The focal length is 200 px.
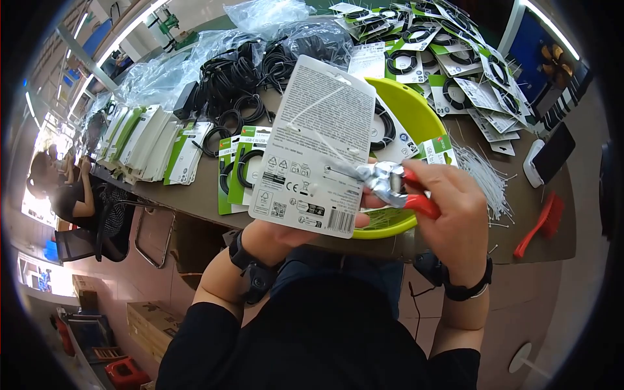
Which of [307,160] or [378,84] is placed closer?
[307,160]

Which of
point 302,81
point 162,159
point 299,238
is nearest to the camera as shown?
point 302,81

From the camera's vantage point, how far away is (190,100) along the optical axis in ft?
1.594

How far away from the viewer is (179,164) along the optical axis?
0.440 meters

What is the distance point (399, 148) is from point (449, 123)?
0.786 ft

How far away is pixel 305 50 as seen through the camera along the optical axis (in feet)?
1.459

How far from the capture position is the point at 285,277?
501mm

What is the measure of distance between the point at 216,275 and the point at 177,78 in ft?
2.437

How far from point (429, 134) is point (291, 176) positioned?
0.896 feet

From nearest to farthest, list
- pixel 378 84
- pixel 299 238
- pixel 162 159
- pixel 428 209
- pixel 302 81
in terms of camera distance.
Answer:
pixel 428 209 → pixel 302 81 → pixel 299 238 → pixel 378 84 → pixel 162 159

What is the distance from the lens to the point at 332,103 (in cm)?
19.1

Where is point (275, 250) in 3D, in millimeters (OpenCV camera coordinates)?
(-39, 67, 214)

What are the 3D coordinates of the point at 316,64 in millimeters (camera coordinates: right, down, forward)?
(6, -140, 189)

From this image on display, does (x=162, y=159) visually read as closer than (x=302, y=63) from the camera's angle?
No

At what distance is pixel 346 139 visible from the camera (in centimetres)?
19.2

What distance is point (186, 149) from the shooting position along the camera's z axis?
17.80 inches

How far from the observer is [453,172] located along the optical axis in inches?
5.67

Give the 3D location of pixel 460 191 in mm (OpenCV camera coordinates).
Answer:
(124, 1, 132)

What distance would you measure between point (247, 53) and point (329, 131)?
48.7cm

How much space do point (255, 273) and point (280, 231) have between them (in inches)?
2.13

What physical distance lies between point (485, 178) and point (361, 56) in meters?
0.435

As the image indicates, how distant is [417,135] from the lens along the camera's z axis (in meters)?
0.317

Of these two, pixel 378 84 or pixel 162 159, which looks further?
pixel 162 159
